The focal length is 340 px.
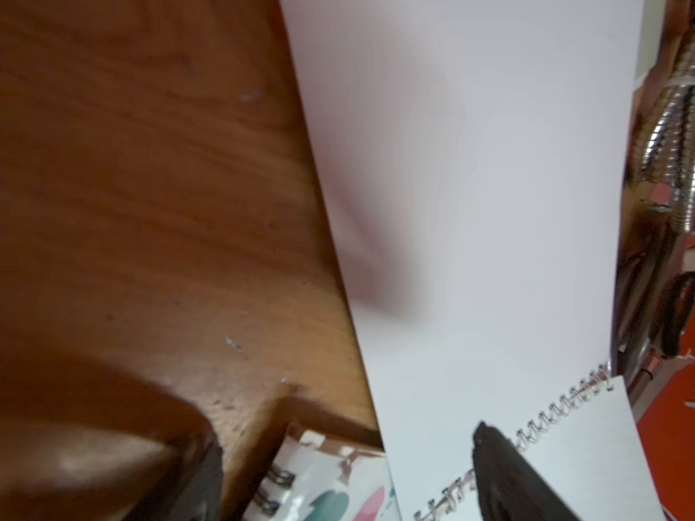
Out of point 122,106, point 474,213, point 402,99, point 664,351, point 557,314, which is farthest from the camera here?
point 664,351

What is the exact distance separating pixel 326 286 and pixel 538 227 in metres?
0.117

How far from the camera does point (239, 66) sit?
74mm

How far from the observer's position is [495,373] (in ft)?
0.587

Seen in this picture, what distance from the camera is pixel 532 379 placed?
205 millimetres

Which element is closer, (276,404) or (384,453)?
(276,404)

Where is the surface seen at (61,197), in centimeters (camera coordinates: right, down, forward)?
(-5.2, -1.1, 6.0)

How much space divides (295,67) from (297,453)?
0.099 m

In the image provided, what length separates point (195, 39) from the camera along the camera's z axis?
0.067 m

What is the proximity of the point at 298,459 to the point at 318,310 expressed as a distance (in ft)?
0.135

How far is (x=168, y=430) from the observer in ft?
0.280

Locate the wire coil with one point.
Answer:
(553, 416)

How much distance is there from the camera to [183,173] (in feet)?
0.237

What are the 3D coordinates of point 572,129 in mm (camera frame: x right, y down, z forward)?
(106, -58, 167)

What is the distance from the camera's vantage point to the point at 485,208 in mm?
136

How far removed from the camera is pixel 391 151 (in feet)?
0.341

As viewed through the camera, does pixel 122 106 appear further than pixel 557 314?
No

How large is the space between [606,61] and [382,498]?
0.228 m
